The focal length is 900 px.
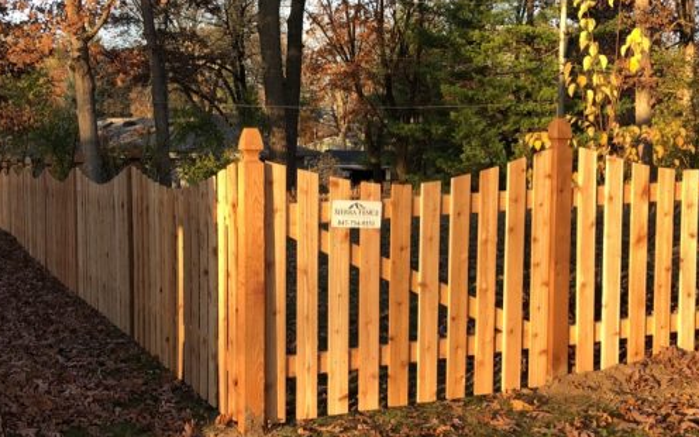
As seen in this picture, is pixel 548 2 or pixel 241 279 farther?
pixel 548 2

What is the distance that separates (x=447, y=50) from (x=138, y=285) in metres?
32.5

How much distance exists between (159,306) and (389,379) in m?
2.32

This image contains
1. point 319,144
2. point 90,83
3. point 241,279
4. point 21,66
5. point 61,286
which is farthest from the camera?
point 319,144

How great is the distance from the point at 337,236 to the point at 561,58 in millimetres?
27592

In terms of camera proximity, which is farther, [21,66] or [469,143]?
[469,143]

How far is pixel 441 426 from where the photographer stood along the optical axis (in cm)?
542

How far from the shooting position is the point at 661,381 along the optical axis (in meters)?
6.26

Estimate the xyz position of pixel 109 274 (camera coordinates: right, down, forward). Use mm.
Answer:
(-2462, 570, 9048)

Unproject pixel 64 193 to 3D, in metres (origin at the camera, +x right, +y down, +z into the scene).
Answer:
(-3.70, -0.32, 11.44)

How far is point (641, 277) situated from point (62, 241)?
7848 millimetres

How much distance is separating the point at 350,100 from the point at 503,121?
11128 millimetres

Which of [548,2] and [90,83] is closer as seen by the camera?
[90,83]

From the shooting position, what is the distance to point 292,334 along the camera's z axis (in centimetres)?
825

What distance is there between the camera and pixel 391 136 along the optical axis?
43.1 metres

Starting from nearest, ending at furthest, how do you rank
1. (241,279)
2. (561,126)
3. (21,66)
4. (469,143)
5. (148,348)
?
(241,279)
(561,126)
(148,348)
(21,66)
(469,143)

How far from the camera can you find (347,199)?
541 cm

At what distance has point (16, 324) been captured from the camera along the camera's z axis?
30.5ft

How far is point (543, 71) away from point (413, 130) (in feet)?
20.4

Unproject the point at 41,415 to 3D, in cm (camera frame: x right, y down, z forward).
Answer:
(-195, 125, 556)

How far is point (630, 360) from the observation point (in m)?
6.60

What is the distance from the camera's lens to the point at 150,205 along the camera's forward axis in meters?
7.33

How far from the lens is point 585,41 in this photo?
8.12m
